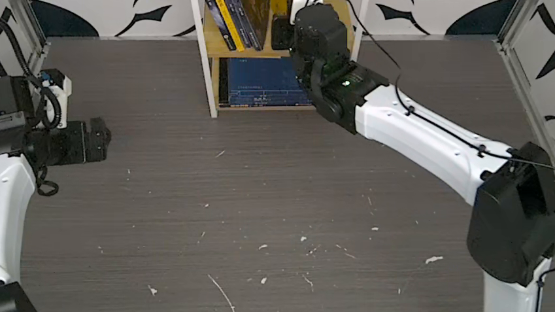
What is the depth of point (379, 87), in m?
0.642
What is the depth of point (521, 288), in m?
0.532
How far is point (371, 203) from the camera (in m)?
0.962
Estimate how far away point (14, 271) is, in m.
0.471
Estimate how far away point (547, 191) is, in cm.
51.9
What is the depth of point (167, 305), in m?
0.862
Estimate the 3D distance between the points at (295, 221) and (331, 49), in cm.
42.8
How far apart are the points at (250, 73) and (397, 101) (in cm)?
48.3
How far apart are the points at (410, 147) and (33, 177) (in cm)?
44.9
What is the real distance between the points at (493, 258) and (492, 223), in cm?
5.5
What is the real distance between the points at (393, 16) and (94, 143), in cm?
81.6
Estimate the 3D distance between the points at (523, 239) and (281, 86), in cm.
59.8
